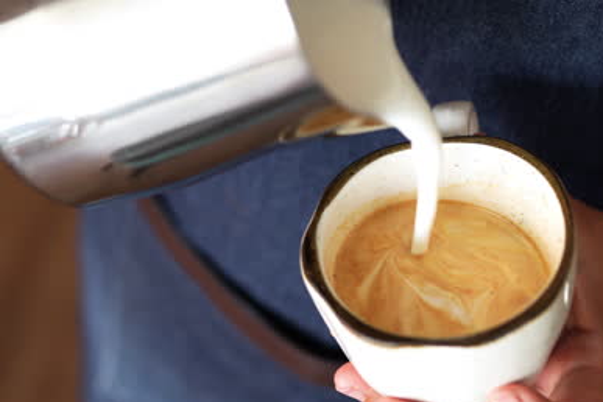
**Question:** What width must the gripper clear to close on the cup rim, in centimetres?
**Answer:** About 8.4 cm

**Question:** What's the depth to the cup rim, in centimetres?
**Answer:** About 34.1 cm

